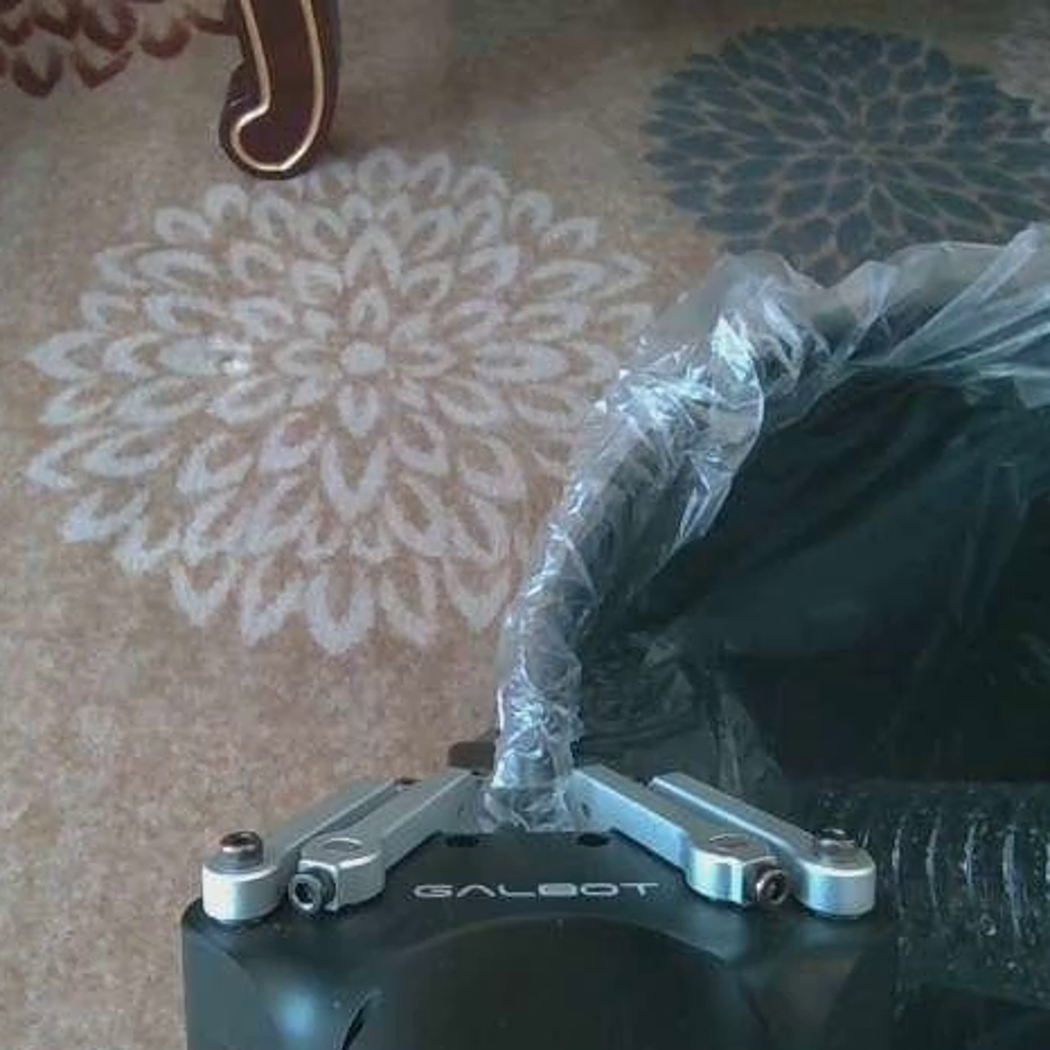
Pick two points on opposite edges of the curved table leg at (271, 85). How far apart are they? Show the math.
Actual size ≈ 8.1 cm
Opposite edges: (231, 81), (336, 94)
Apparent size = √((336 − 231)² + (94 − 81)²) = 106 px
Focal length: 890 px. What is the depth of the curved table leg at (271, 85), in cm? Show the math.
Depth = focal length × actual size / apparent size = 890 × 8.1 / 106 = 68.0 cm
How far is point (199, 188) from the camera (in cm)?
69.9
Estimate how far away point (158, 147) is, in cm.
72.1
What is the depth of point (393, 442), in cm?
58.5
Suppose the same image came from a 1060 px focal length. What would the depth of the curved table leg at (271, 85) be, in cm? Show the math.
Depth = focal length × actual size / apparent size = 1060 × 8.1 / 106 = 81.0 cm
